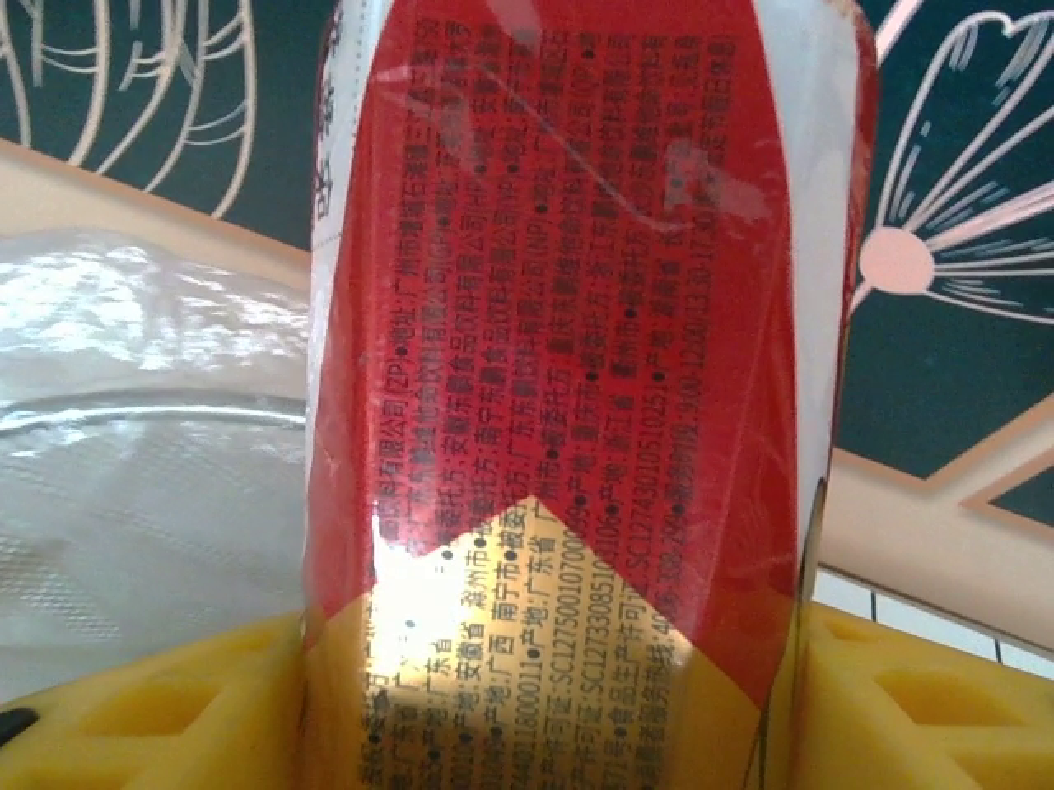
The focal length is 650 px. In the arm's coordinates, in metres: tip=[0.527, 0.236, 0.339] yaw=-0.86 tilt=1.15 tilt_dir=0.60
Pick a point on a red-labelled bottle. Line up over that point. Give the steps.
Red-labelled bottle: at (577, 329)
Going straight down, the gripper lands at: (541, 641)
Offset right in the picture: about -0.007 m (measured parallel to the ground, though from here the point appears right of the landing spot)
Offset up in the picture: about 0.014 m
Picture right, in the arm's axes = (cos(yaw), sin(yaw)) = (cos(-0.86), sin(-0.86)) = (0.652, -0.758)
Picture up, in the arm's axes = (-sin(yaw), cos(yaw)) = (0.758, 0.652)
Move = offset right * picture right + offset up * picture up = -0.007 * (0.652, -0.758) + 0.014 * (0.758, 0.652) = (0.006, 0.014) m
Goal = tip + move = (0.527, 0.236) + (0.006, 0.014) = (0.533, 0.250) m
Distance to move = sqrt(0.006^2 + 0.014^2) = 0.015 m
Lined up to begin with (within 0.02 m)? 0.015 < 0.02, so yes
